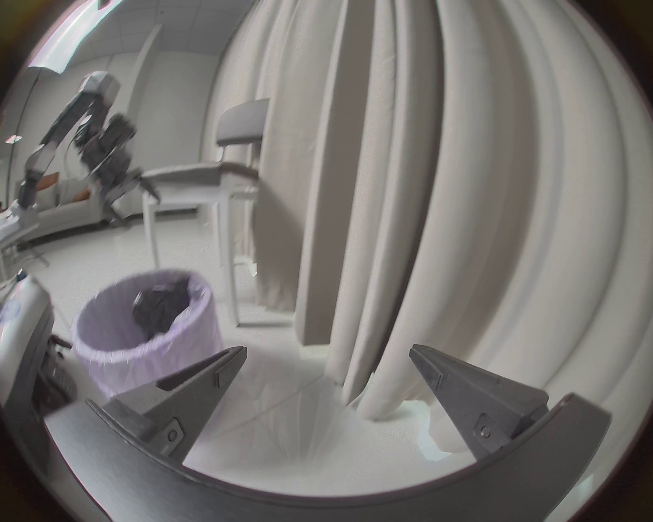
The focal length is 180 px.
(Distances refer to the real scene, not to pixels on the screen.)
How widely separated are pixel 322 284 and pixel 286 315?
0.27m

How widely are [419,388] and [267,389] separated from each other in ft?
1.03

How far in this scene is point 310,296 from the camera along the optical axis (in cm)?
37.4

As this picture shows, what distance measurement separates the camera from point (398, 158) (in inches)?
6.16

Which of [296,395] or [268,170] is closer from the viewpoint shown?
[296,395]

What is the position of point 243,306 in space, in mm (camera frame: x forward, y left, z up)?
(571, 290, -156)

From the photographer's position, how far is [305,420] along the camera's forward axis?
266mm

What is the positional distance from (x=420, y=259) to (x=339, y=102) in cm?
29.8

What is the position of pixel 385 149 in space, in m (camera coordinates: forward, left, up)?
(0.185, -0.072, 0.137)

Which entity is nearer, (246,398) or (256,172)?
(246,398)

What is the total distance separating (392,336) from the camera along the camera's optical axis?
0.20 metres

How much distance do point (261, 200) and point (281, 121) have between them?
0.22m

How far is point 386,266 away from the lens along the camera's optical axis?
191 millimetres

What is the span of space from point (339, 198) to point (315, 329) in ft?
0.98

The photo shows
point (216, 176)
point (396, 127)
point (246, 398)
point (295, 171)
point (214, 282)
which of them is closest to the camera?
point (396, 127)

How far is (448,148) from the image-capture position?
0.13 m

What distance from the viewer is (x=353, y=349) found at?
0.919 ft

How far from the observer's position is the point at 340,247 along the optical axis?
34.3 cm

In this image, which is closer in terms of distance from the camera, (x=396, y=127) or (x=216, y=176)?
(x=396, y=127)

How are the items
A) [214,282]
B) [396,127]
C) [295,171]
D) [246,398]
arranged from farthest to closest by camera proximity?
[214,282] > [295,171] > [246,398] > [396,127]

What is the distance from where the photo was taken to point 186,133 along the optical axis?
194.1 centimetres

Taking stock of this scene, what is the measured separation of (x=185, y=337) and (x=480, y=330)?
0.40 metres

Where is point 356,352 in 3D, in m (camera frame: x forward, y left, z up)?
(0.247, -0.047, -0.139)
